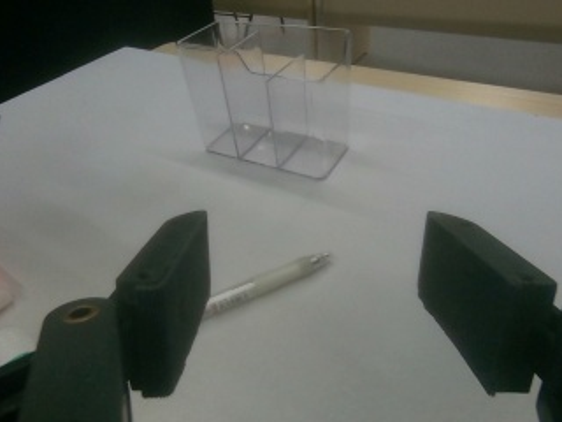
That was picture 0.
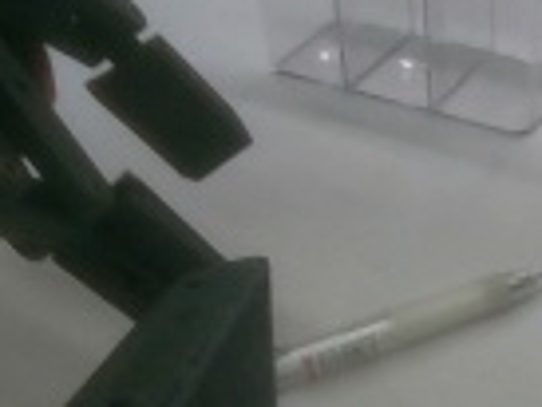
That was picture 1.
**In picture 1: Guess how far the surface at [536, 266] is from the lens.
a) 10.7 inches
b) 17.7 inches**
a

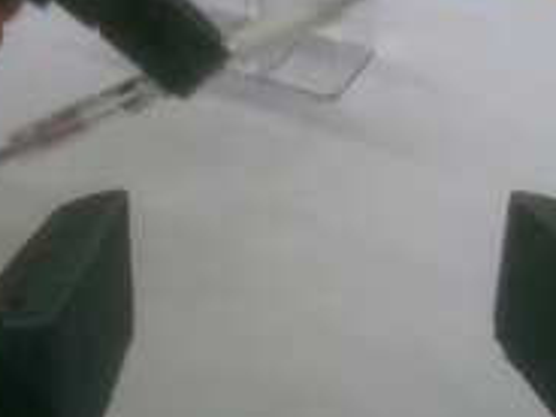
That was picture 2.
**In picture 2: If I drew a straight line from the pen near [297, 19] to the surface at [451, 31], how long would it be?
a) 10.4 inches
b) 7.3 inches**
b

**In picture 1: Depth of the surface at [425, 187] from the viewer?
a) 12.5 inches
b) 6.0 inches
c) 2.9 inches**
a

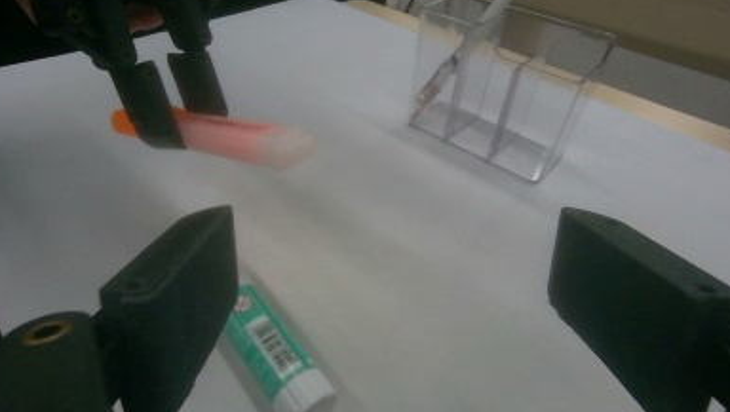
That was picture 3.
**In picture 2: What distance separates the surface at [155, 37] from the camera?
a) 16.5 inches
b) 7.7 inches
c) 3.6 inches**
b

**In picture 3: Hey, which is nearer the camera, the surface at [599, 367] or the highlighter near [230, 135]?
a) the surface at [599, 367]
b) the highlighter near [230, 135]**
b

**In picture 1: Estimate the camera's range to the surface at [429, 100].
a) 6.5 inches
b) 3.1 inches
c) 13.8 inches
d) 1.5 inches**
c

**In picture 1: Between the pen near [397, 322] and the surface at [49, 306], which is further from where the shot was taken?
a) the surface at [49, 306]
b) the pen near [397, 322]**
a

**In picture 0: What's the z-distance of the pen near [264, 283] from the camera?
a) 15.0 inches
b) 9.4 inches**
b

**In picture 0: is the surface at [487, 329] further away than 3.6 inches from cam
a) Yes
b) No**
b

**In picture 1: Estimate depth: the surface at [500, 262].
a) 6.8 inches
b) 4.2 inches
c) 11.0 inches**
c

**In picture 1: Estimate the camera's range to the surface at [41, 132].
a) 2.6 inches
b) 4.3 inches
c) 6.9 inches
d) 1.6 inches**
c

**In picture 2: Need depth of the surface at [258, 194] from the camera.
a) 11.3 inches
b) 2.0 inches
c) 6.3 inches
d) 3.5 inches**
a

